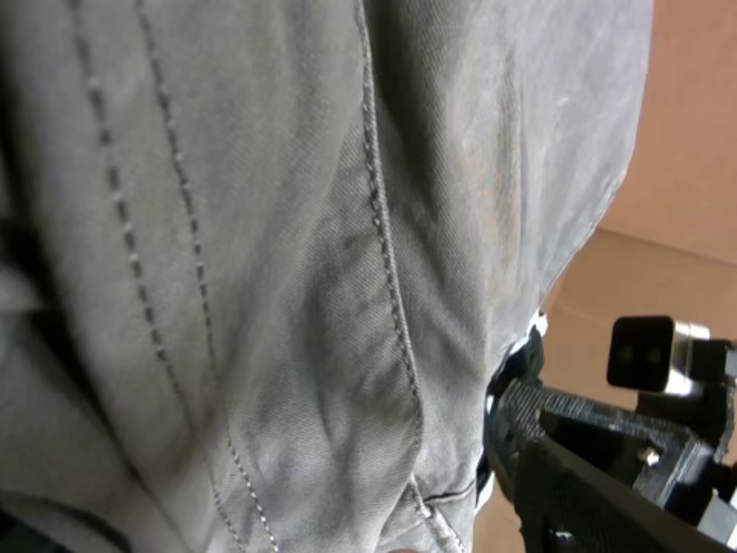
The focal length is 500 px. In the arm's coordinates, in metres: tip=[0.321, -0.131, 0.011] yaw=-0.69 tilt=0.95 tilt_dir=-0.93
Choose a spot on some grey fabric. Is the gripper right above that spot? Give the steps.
Grey fabric: at (263, 231)
Going straight down, the gripper lands at: (273, 423)
Offset right in the image ≈ 0.006 m
Offset up in the image ≈ 0.040 m
Image right, in the arm's axes = (cos(yaw), sin(yaw)) = (cos(-0.69), sin(-0.69)) = (0.771, -0.637)
Image up, in the arm's axes = (-sin(yaw), cos(yaw)) = (0.637, 0.771)
Move = offset right × image right + offset up × image up = 0.006 × (0.771, -0.637) + 0.040 × (0.637, 0.771) = (0.030, 0.027) m
New position = tip + move = (0.321, -0.131) + (0.030, 0.027) = (0.351, -0.104) m
Distance to move = √(0.030² + 0.027²) = 0.040 m
Lined up (within 0.02 m)? 0.040 ≥ 0.02, so no
